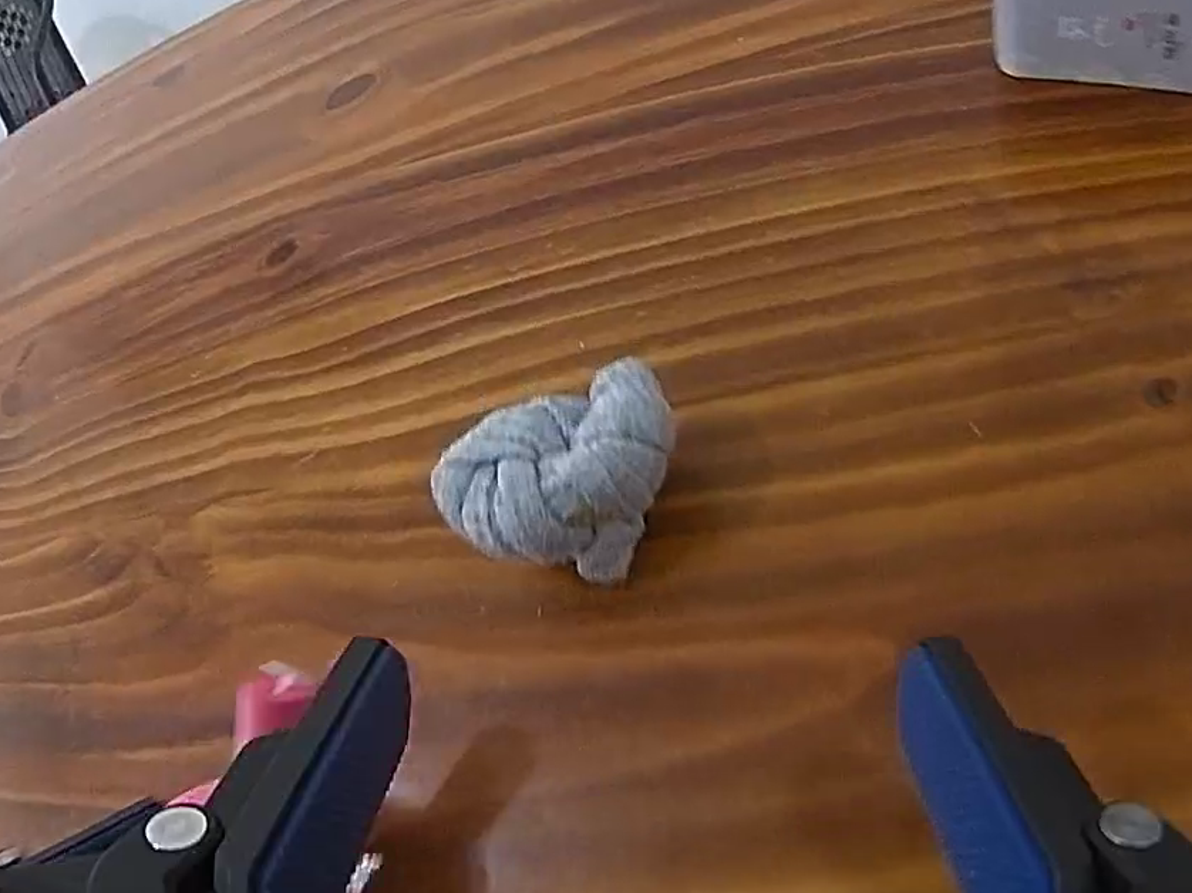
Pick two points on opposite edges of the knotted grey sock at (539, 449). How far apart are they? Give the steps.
Physical size ≈ 4.6 cm
Edge pixels: (467, 431), (661, 482)
Size in pixels = √((661 − 467)² + (482 − 431)²) = 201 px
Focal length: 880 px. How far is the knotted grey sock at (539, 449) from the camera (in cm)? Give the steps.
Depth = focal length × physical size / size in pixels = 880 × 4.6 / 201 = 20.1 cm
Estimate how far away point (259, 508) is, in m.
0.254
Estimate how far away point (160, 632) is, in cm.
23.9
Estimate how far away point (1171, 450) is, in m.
0.183
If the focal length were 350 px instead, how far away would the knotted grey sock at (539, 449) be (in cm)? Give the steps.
Depth = focal length × physical size / size in pixels = 350 × 4.6 / 201 = 8.0 cm
